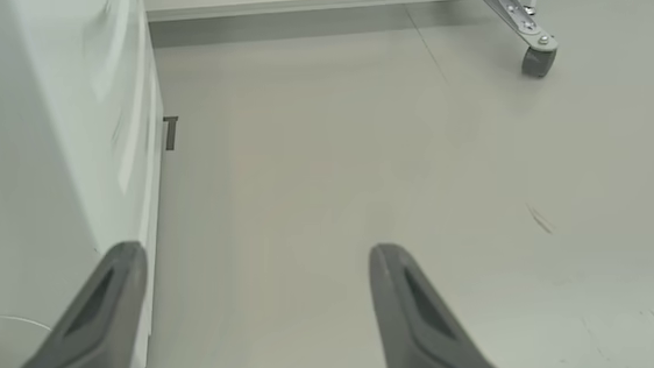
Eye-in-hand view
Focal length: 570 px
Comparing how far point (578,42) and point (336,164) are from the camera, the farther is point (578,42).
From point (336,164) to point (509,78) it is 13.2 inches.
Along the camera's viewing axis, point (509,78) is 36.2 inches out.
